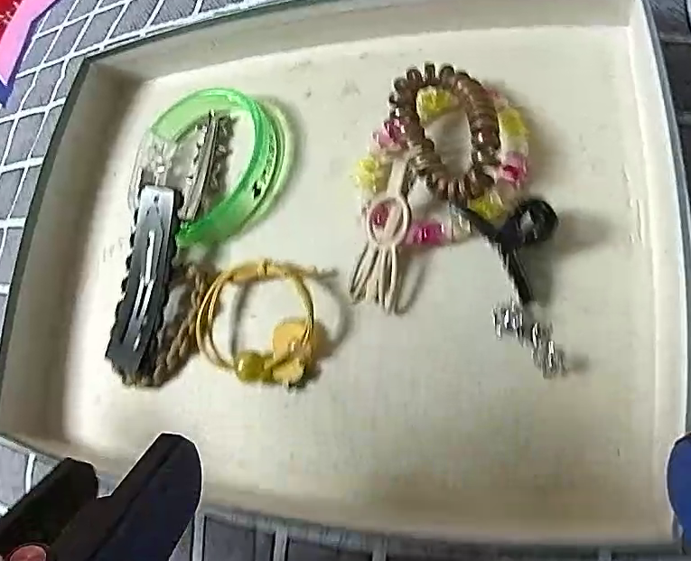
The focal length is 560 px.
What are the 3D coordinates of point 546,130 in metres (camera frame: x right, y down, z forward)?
(0.077, -0.059, 0.202)

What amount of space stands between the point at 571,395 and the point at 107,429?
0.202 metres

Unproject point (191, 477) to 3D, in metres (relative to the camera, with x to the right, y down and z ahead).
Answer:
(-0.034, 0.042, 0.112)

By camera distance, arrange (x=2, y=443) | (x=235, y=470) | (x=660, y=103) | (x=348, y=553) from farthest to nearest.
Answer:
(x=2, y=443) → (x=235, y=470) → (x=348, y=553) → (x=660, y=103)

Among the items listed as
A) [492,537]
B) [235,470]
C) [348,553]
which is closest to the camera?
[492,537]

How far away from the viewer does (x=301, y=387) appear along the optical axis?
20.8 cm

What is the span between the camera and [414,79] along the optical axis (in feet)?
0.664

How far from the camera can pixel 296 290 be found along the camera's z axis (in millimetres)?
219

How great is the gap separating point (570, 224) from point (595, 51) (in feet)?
0.272

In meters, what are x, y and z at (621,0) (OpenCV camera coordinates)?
(0.110, -0.117, 0.188)

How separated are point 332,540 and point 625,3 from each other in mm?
243

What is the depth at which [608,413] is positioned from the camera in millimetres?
167

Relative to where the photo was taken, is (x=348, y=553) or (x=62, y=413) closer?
(x=348, y=553)

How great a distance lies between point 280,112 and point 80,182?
0.407 feet

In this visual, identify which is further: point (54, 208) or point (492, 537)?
point (54, 208)

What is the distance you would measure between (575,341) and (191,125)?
8.04 inches

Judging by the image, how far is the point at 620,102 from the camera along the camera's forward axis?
19.4 centimetres

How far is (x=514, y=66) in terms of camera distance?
215mm

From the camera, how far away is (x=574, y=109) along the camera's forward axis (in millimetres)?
200

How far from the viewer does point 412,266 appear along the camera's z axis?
0.670 ft

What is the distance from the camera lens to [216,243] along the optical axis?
0.239 meters

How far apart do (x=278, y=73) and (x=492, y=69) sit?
0.341ft

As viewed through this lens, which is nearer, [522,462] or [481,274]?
[522,462]
